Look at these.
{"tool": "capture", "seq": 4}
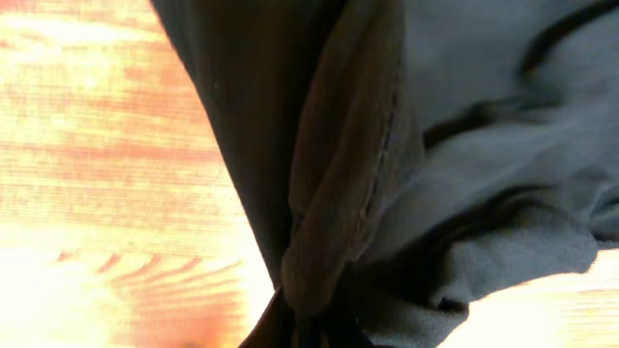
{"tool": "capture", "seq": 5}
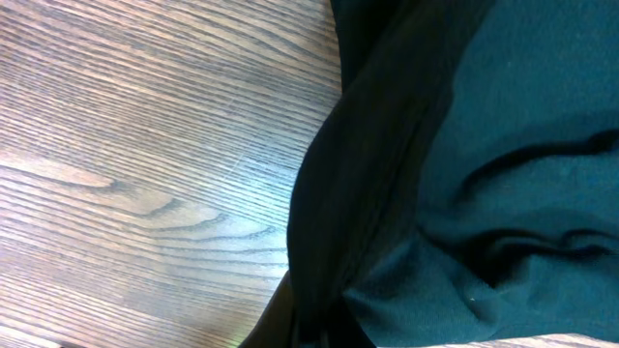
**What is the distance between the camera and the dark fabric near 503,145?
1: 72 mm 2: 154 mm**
2

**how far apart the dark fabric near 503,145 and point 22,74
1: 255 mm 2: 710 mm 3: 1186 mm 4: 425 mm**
1

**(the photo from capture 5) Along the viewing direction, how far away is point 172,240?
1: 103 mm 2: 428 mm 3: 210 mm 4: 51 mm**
3

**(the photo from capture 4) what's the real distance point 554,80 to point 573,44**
18 mm

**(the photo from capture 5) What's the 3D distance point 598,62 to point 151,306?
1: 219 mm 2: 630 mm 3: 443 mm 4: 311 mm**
4

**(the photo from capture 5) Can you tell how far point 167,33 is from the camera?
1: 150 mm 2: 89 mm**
1

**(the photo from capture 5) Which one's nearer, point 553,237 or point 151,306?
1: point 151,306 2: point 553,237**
2

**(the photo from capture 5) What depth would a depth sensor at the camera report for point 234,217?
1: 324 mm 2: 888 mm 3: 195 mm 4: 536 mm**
3

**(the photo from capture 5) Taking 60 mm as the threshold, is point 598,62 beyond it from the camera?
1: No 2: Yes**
2

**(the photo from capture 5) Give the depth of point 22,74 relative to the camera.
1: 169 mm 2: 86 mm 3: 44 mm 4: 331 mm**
1

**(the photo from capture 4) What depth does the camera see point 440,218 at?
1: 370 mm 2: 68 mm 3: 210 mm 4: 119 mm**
3

